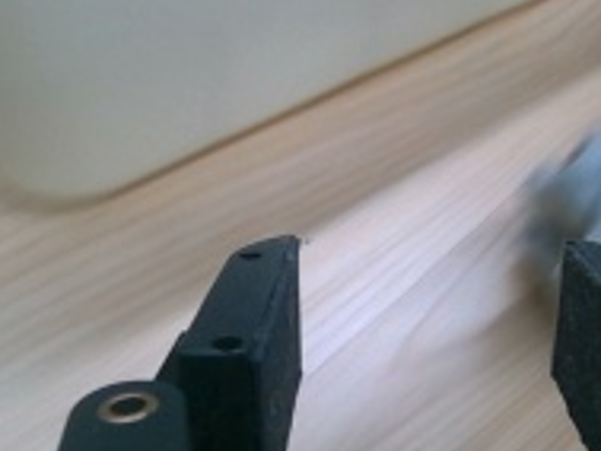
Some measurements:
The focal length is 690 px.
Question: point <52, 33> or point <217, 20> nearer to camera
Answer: point <52, 33>

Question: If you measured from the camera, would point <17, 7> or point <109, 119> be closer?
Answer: point <17, 7>

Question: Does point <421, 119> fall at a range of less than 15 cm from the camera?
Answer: no

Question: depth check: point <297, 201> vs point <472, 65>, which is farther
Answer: point <472, 65>

